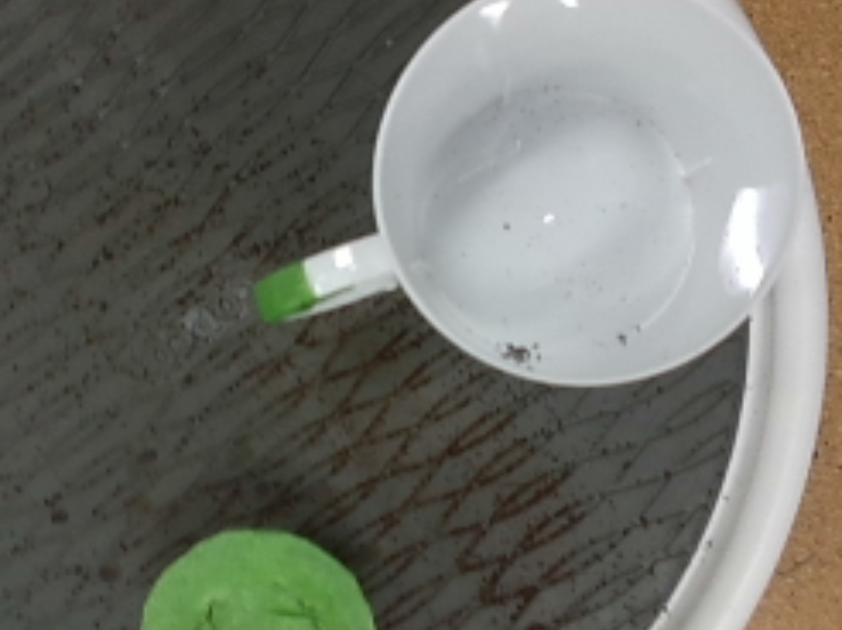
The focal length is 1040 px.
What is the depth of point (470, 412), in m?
0.264
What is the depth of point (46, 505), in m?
0.272
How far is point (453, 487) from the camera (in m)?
0.264
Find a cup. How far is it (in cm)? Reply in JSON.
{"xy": [590, 152], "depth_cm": 24.7}
